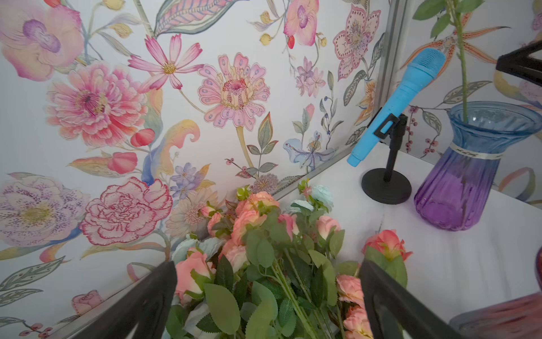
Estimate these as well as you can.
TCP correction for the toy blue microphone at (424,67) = right 0.262 m, up 0.081 m
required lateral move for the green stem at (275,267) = right
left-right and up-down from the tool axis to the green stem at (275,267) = right 0.012 m, down 0.199 m
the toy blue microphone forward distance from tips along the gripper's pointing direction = 0.290 m
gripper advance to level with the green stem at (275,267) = 0.149 m
